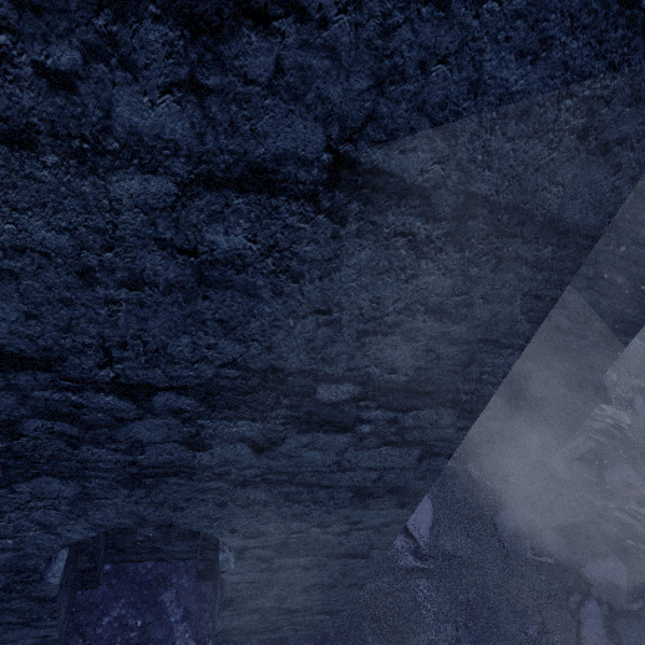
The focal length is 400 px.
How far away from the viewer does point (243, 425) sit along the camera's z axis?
1960 mm

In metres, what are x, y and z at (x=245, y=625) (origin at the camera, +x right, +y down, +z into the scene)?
(-0.67, 2.66, 3.37)

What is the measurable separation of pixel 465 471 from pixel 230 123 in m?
6.02

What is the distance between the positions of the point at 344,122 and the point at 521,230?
85 cm

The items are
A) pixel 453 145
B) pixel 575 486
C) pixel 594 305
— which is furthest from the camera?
pixel 575 486

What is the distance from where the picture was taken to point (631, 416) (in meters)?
8.46

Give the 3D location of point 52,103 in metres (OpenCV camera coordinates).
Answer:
(-0.74, -0.60, 1.11)

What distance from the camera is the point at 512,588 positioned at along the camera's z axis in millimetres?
4402

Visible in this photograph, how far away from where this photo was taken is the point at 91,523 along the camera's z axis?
7.11ft

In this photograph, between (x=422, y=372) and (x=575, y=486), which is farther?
(x=575, y=486)

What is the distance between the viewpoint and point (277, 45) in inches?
45.0

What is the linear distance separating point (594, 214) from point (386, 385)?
1.14m

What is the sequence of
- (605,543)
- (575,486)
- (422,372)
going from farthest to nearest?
(575,486) → (605,543) → (422,372)

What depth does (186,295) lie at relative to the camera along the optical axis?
4.95 feet

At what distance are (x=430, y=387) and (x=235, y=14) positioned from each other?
1.71m

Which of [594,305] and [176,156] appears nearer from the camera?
[176,156]

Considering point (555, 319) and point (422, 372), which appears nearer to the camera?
point (422, 372)

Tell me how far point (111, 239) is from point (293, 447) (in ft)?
4.45

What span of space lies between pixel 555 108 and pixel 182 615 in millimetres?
4604

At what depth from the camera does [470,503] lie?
5156mm

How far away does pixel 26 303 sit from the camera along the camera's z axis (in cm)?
141

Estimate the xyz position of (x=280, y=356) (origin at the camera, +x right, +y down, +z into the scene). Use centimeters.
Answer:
(-19, 16, 176)

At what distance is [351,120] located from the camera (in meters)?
1.29
